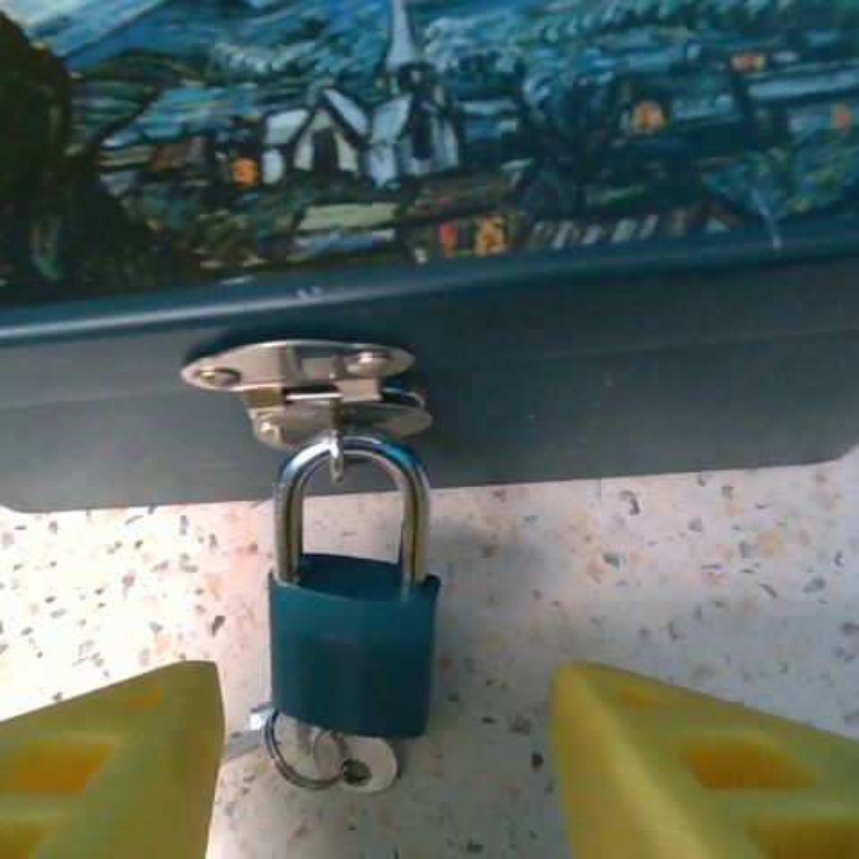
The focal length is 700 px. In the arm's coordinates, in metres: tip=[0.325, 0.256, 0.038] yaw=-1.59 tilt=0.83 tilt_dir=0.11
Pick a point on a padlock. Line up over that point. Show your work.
Padlock: pixel (357, 646)
Where the gripper would land: (385, 696)
Error right in the picture ~ -0.003 m
Error up in the picture ~ 0.006 m
Picture right, in the arm's axes = (cos(yaw), sin(yaw)) = (cos(-1.59), sin(-1.59)) = (-0.019, -1.000)
Picture up, in the arm's axes = (-sin(yaw), cos(yaw)) = (1.000, -0.019)
Move = error right * picture right + error up * picture up = -0.003 * (-0.019, -1.000) + 0.006 * (1.000, -0.019) = (0.006, 0.003) m
New position = tip + move = (0.325, 0.256) + (0.006, 0.003) = (0.331, 0.259) m
Length of the move = sqrt(0.006**2 + 0.003**2) = 0.007 m
Lined up already (within 0.02 m)? 0.007 < 0.02, so yes
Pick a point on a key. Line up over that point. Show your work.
Key: pixel (357, 777)
Where the gripper would land: (385, 696)
Error right in the picture ~ -0.010 m
Error up in the picture ~ -0.012 m
Picture right, in the arm's axes = (cos(yaw), sin(yaw)) = (cos(-1.59), sin(-1.59)) = (-0.019, -1.000)
Picture up, in the arm's axes = (-sin(yaw), cos(yaw)) = (1.000, -0.019)
Move = error right * picture right + error up * picture up = -0.010 * (-0.019, -1.000) + (-0.012) * (1.000, -0.019) = (-0.012, 0.010) m
New position = tip + move = (0.325, 0.256) + (-0.012, 0.010) = (0.313, 0.266) m
Length of the move = sqrt((-0.012)**2 + 0.010**2) = 0.016 m
Lined up already (within 0.02 m)? 0.016 < 0.02, so yes
